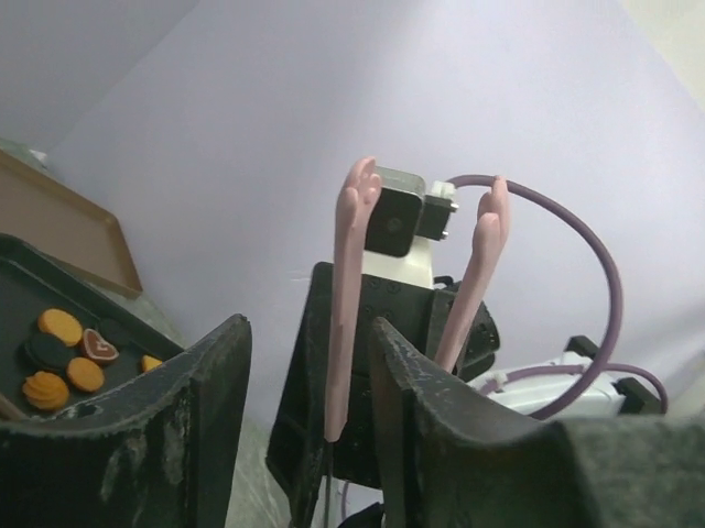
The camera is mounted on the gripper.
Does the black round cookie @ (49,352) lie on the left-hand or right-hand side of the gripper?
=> left
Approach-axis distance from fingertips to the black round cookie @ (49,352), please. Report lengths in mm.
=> 149
